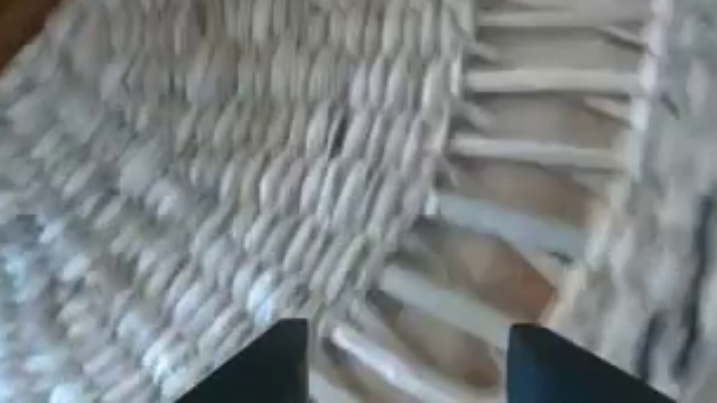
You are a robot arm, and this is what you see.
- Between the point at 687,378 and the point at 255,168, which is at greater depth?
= point at 255,168
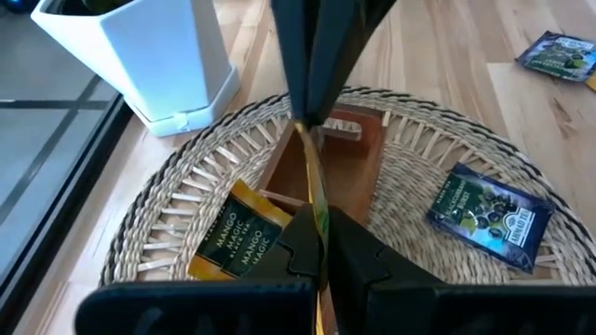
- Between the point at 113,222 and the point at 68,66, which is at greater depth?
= point at 68,66
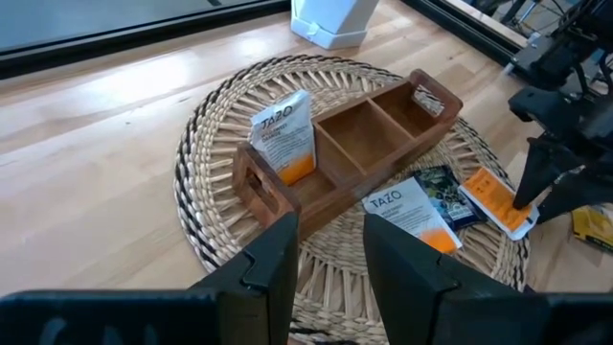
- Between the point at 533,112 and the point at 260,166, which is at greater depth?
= point at 533,112
